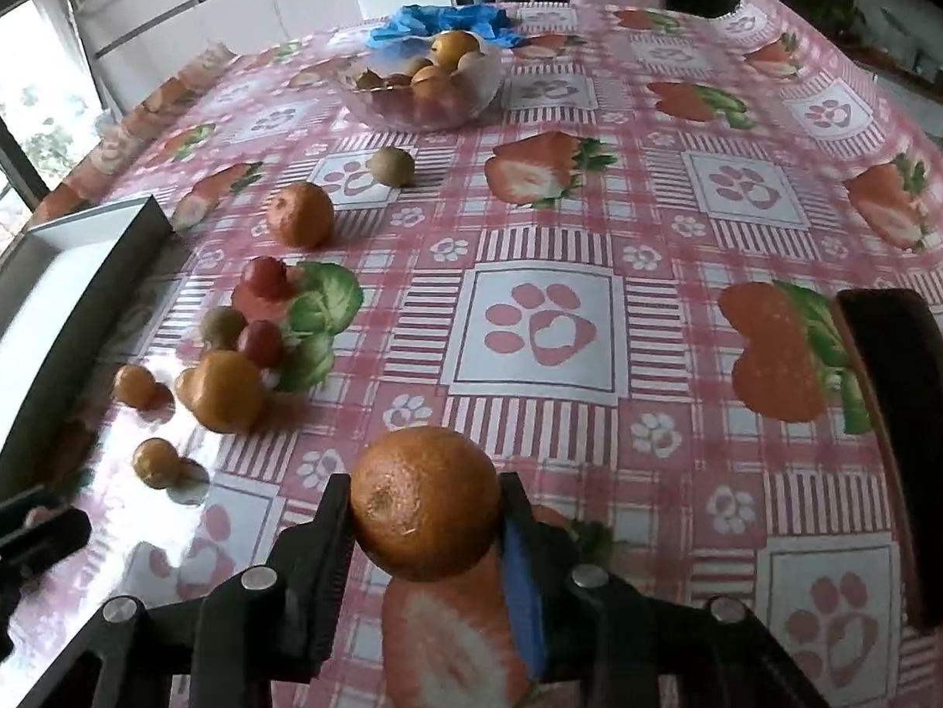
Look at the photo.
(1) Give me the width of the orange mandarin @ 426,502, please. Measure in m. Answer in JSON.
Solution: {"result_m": 0.033}
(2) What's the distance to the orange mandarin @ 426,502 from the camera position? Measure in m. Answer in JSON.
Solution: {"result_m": 0.096}
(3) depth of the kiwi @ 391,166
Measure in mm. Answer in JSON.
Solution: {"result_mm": 263}
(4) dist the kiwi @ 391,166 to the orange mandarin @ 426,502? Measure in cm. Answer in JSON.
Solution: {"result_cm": 22.4}
